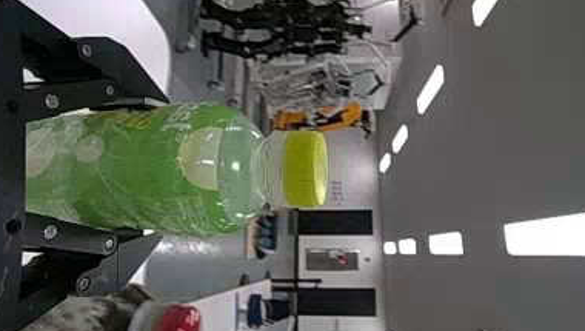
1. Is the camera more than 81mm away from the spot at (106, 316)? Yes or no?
yes
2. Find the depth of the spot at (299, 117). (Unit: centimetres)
537cm
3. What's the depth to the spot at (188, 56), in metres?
2.62m
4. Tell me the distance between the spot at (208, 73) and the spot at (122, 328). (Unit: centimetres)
300cm
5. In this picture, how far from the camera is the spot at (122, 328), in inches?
8in
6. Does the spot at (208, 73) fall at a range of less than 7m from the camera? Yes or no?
yes
